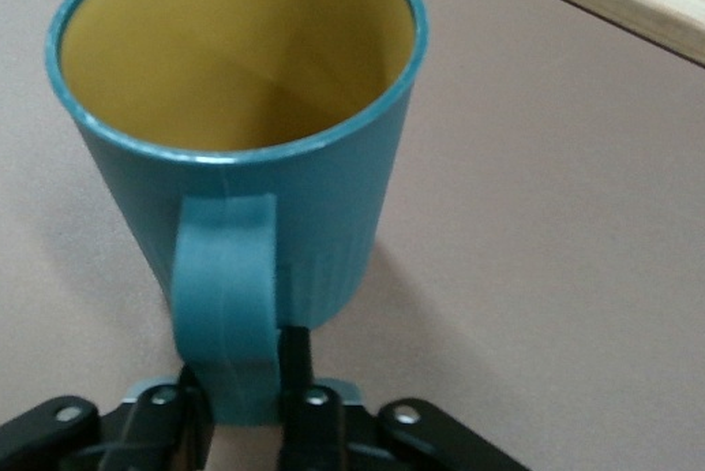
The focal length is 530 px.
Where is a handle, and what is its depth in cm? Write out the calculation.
Pixel: (222, 287)
Opposite edges: (172, 310), (276, 309)
Apparent size = √((276 − 172)² + (310 − 309)²) = 104 px
Physical size ≈ 1.7 cm
Depth = focal length × physical size ÷ apparent size = 530 × 1.7 ÷ 104 = 8.7 cm
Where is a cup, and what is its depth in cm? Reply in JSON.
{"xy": [232, 66], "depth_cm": 15.8}
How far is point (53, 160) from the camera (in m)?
0.220
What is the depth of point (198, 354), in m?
0.091
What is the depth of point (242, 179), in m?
0.092
